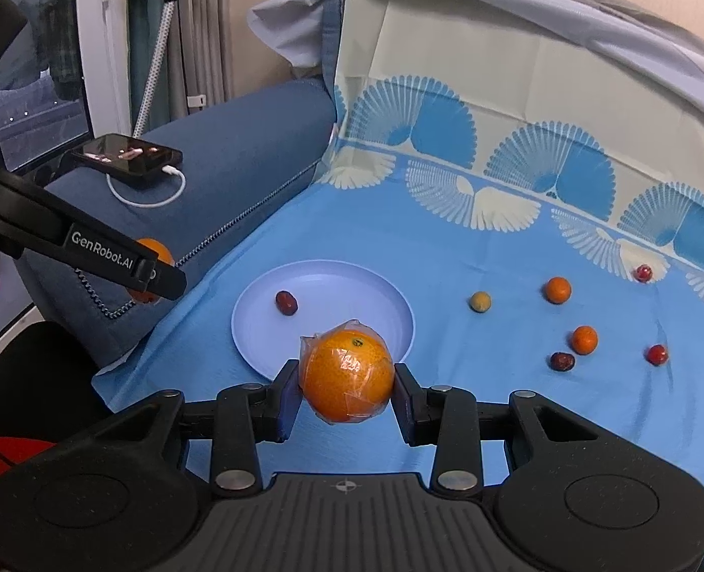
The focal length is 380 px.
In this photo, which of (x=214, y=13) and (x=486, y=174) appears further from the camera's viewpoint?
(x=214, y=13)

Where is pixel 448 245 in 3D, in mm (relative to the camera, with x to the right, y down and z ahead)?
(149, -63, 572)

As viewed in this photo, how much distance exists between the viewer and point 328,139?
2.379 ft

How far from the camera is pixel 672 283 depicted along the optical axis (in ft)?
1.692

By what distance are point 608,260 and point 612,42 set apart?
16.37 inches

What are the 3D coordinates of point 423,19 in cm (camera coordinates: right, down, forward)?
(14.1, -52.1, 59.6)

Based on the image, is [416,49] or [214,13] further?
[214,13]

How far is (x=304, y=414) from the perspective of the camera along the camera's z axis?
1.120 feet

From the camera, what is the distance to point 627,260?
0.564 metres

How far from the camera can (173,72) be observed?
2.589ft

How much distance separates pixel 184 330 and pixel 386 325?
0.232m

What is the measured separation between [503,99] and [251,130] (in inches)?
18.30

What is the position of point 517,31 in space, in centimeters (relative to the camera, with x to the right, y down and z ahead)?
(31.3, -47.7, 53.8)

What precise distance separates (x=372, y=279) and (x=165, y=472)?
1.380 feet

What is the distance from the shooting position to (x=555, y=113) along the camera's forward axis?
58.5 centimetres

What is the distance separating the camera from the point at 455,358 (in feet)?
1.320

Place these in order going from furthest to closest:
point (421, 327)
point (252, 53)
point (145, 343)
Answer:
point (252, 53) > point (421, 327) > point (145, 343)

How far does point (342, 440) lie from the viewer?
32.4 cm

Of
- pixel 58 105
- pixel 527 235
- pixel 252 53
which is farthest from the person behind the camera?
pixel 58 105

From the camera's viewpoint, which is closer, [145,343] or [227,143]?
[145,343]

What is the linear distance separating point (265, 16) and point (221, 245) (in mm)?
553

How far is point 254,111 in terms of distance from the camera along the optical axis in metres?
0.579

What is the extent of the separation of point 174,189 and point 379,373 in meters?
0.373
